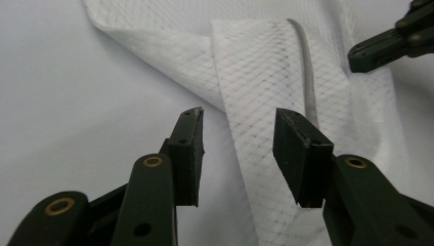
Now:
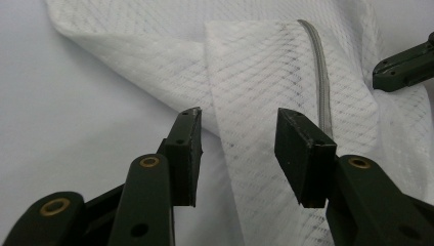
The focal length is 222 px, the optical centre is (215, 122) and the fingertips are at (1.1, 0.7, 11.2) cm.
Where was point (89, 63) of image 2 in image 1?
[120, 52]
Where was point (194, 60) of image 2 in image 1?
[204, 51]
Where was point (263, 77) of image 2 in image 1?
[259, 63]
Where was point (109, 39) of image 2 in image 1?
[138, 33]
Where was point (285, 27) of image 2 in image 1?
[276, 24]
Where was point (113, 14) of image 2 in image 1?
[136, 15]
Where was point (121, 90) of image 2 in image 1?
[144, 74]
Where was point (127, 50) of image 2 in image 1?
[152, 41]
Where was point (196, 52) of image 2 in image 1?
[204, 44]
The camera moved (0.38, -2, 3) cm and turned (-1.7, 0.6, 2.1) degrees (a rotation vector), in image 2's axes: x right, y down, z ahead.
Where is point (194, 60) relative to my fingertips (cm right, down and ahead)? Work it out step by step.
In image 1: (204, 51)
Lens distortion: small
With the camera's turn undone = (204, 51) rotated by (1.7, -0.6, -2.1) degrees = (199, 44)
Disparity in y = 44 − 60 = -16 px
Pixels from centre = 44 − 122 = -78 px
Depth = (focal length × move down − pixels from centre × move ahead) / disparity = (222 × (-2) − (-78) × 3) / (-16) = (-444 − (-234)) / (-16) = -210 / (-16) = 13.1 cm
Right of the camera = (x − centre x) × depth / focal length = (194 − 215) × 13.1 / 222 = -1.2 cm
Down from the camera = (y − centre y) × depth / focal length = (60 − 122) × 13.1 / 222 = -3.7 cm
From the fingertips = (right, down, depth) − fingertips = (-1.2, -3.7, 13.1) − (1.1, 0.7, 11.2) = (-2.3, -4.4, 1.9) cm
Between the fingers? no
